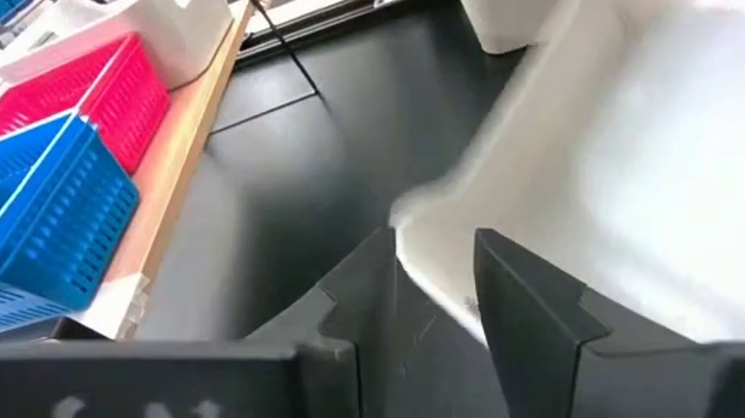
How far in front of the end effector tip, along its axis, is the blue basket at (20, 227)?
0.115 meters
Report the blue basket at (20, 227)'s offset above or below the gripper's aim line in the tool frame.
0.055 meters down
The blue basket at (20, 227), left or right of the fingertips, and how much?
0.205 meters left
